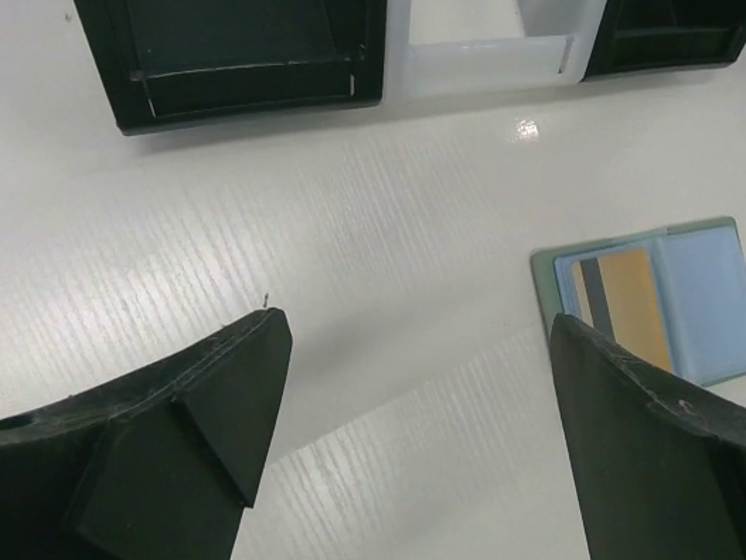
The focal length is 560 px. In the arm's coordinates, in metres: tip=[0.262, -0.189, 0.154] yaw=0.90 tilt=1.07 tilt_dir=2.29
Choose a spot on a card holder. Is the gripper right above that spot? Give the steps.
Card holder: pixel (705, 304)
Spot straight below the gripper: (340, 330)
Error right in the picture ≈ 0.226 m
Error up in the picture ≈ 0.020 m
Picture right, in the arm's axes = (cos(yaw), sin(yaw)) = (cos(0.90), sin(0.90)) = (0.622, 0.783)
Picture up, in the arm's axes = (-sin(yaw), cos(yaw)) = (-0.783, 0.622)
Move = error right × picture right + error up × picture up = 0.226 × (0.622, 0.783) + 0.020 × (-0.783, 0.622) = (0.125, 0.189) m
Goal = tip + move = (0.262, -0.189) + (0.125, 0.189) = (0.387, 0.000) m
Length of the move = √(0.125² + 0.189²) = 0.227 m
Lined up (within 0.02 m)? 0.227 ≥ 0.02, so no
